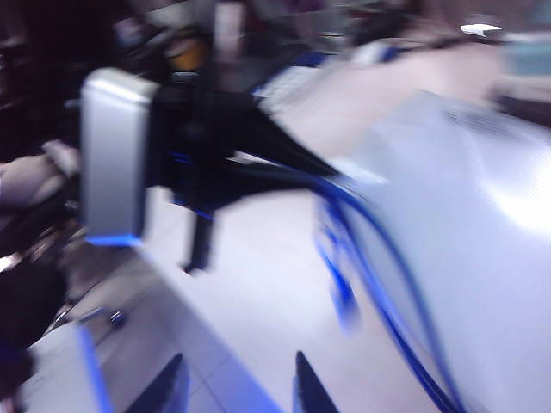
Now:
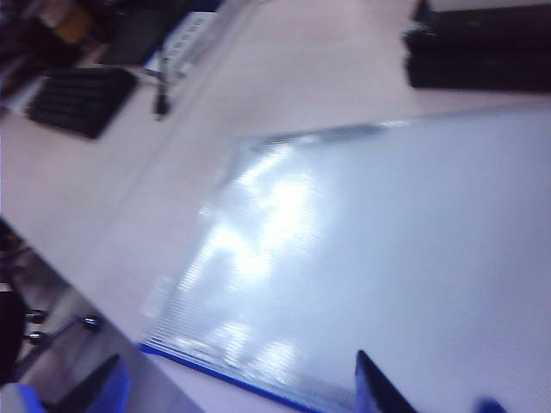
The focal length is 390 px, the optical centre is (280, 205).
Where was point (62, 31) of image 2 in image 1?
[179, 60]
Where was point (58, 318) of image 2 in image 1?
[89, 311]
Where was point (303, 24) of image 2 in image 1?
[390, 90]
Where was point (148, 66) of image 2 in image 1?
hidden
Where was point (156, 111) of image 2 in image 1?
hidden
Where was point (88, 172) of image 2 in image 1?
hidden
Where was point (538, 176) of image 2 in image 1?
out of view
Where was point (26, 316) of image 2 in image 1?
[67, 298]
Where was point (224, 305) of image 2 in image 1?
[282, 292]
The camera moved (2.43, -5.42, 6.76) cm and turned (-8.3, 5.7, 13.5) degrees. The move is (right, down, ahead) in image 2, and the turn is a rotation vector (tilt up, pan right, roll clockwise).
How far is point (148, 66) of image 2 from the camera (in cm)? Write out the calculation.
In image 1: hidden, so can't triangulate
Depth by eye ~ 65.8 cm
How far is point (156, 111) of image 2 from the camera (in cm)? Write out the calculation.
In image 1: hidden, so can't triangulate
Depth by eye ~ 58.3 cm
